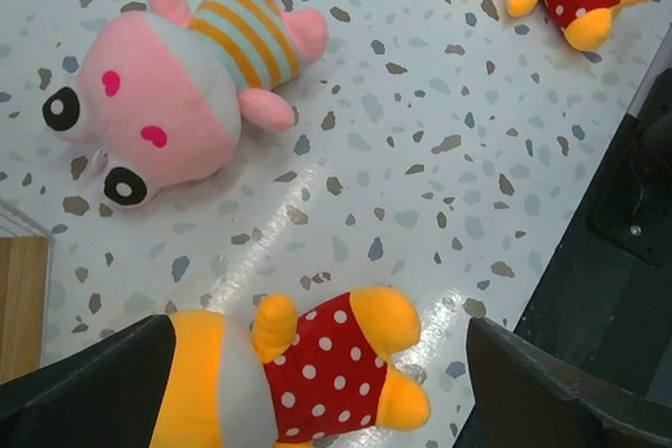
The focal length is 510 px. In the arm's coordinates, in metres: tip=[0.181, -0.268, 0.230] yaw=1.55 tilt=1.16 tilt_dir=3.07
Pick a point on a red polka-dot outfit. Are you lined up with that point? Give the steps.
Red polka-dot outfit: at (328, 378)
Going straight down, the gripper lands at: (294, 367)
Gap right in the image: about 0.020 m
Gap up in the image: about -0.006 m
Image right, in the arm's axes = (cos(yaw), sin(yaw)) = (cos(1.55), sin(1.55)) = (0.021, 1.000)
Image up, in the arm's axes = (-sin(yaw), cos(yaw)) = (-1.000, 0.021)
Move = gap right * image right + gap up * image up = 0.020 * (0.021, 1.000) + (-0.006) * (-1.000, 0.021) = (0.006, 0.020) m
Goal = tip + move = (0.181, -0.268) + (0.006, 0.020) = (0.187, -0.248) m
Distance to move = sqrt(0.006^2 + 0.020^2) = 0.021 m
Lined up (within 0.02 m)? 0.021 >= 0.02, so no
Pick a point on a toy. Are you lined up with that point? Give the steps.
Toy: at (170, 77)
Going straight down, the gripper lands at: (294, 367)
Gap right in the image: about -0.084 m
Gap up in the image: about 0.171 m
Image right, in the arm's axes = (cos(yaw), sin(yaw)) = (cos(1.55), sin(1.55)) = (0.021, 1.000)
Image up, in the arm's axes = (-sin(yaw), cos(yaw)) = (-1.000, 0.021)
Move = gap right * image right + gap up * image up = -0.084 * (0.021, 1.000) + 0.171 * (-1.000, 0.021) = (-0.173, -0.080) m
Goal = tip + move = (0.181, -0.268) + (-0.173, -0.080) = (0.008, -0.348) m
Distance to move = sqrt((-0.173)^2 + (-0.080)^2) = 0.191 m
Lined up (within 0.02 m)? 0.191 >= 0.02, so no
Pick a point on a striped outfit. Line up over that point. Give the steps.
Striped outfit: at (239, 18)
Going straight down, the gripper lands at: (294, 367)
Gap right in the image: about -0.047 m
Gap up in the image: about 0.236 m
Image right, in the arm's axes = (cos(yaw), sin(yaw)) = (cos(1.55), sin(1.55)) = (0.021, 1.000)
Image up, in the arm's axes = (-sin(yaw), cos(yaw)) = (-1.000, 0.021)
Move = gap right * image right + gap up * image up = -0.047 * (0.021, 1.000) + 0.236 * (-1.000, 0.021) = (-0.237, -0.042) m
Goal = tip + move = (0.181, -0.268) + (-0.237, -0.042) = (-0.056, -0.310) m
Distance to move = sqrt((-0.237)^2 + (-0.042)^2) = 0.241 m
Lined up to begin with (within 0.02 m)? 0.241 >= 0.02, so no
